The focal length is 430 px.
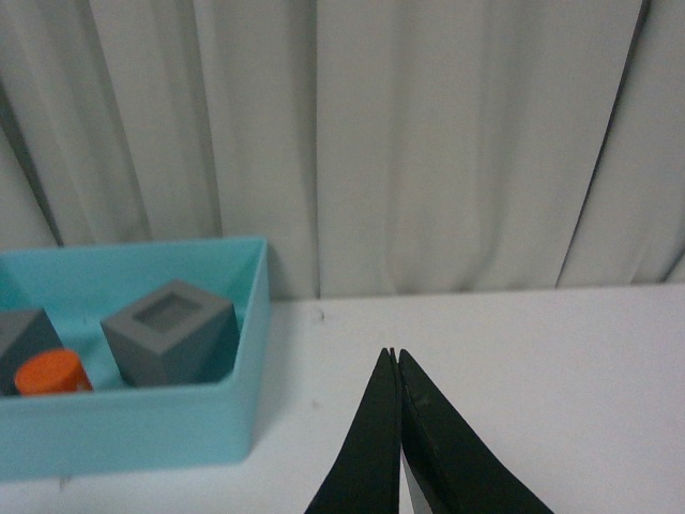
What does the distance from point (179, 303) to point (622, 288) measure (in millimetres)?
568

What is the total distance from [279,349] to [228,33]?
0.328 meters

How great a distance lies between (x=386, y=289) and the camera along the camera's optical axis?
1.865 feet

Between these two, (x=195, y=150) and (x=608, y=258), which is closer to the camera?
(x=195, y=150)

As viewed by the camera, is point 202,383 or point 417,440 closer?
point 417,440

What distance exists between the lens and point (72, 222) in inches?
20.03

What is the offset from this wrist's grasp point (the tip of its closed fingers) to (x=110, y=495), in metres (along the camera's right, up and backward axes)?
(-0.199, -0.169, -0.247)

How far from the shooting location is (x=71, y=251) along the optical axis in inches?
19.57

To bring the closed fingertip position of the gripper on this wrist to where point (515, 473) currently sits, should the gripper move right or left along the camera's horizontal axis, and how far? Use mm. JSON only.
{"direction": "right", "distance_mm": 138}

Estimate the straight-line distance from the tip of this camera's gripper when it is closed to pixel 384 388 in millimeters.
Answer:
18

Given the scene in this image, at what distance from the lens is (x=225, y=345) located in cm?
43.6

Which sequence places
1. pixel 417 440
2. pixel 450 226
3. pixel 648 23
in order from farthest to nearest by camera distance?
pixel 450 226 > pixel 648 23 > pixel 417 440

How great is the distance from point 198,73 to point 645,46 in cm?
43.2

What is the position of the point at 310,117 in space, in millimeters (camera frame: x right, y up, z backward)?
(-34, 151, -444)

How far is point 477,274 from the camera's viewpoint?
1.858 feet

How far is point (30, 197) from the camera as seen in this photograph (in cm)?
48.6

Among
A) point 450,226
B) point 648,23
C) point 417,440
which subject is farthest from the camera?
point 450,226

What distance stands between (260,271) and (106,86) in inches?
9.56

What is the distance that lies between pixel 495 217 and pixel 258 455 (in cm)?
37.0

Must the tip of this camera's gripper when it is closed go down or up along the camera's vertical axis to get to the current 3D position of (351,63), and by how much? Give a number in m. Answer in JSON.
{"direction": "up", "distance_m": 0.209}

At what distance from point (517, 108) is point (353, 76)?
0.572 ft

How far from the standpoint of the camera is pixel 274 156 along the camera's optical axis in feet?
1.510

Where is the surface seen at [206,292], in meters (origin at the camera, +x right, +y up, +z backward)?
(-0.143, -0.032, -0.444)

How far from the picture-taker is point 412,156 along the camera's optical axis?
465 millimetres

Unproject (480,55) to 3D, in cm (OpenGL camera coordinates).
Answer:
(13.3, 20.2, -41.3)

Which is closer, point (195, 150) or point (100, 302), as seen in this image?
point (195, 150)

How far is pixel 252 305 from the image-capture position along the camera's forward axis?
0.399 metres
